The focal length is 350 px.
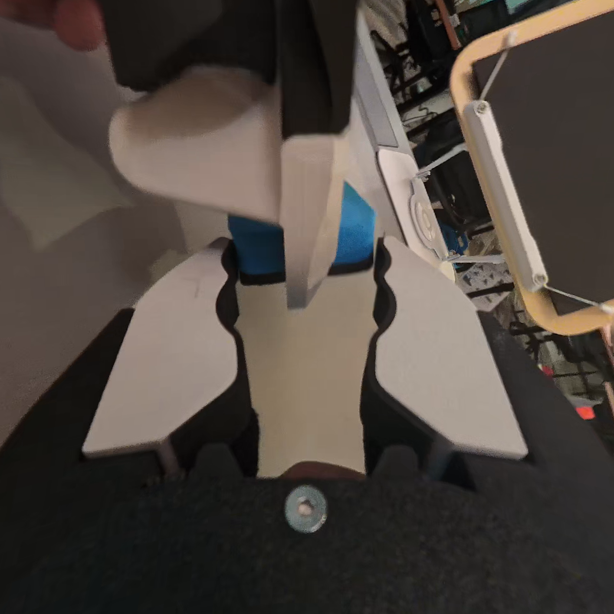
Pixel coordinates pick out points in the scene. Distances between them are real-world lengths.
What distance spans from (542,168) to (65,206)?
41.9 cm

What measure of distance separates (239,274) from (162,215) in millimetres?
91

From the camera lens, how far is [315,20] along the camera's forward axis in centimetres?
6.1

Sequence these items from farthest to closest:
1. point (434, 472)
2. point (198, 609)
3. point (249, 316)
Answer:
1. point (249, 316)
2. point (434, 472)
3. point (198, 609)

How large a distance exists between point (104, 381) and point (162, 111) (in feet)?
0.208

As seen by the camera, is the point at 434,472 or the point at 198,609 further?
the point at 434,472

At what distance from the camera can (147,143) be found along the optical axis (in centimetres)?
8.3

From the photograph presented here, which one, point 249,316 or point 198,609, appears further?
point 249,316

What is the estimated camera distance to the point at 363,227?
0.377 ft

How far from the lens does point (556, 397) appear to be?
7.2 centimetres

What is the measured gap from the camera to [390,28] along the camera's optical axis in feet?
11.305

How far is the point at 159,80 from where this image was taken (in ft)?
0.230

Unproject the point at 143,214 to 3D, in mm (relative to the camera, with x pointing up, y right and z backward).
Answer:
(49, -84, -177)

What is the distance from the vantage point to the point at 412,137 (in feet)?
7.559

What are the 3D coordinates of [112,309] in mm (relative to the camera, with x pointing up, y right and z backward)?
(0, -87, -158)

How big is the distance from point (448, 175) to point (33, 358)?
1.841 meters

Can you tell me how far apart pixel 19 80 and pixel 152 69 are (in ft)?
0.428

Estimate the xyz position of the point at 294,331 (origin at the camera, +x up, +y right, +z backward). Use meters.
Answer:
(-0.015, -0.008, -0.249)

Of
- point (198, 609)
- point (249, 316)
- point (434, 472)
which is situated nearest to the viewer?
point (198, 609)

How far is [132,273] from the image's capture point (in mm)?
167

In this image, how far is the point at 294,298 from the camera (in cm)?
10.9

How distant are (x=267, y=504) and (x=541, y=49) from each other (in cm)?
47.7
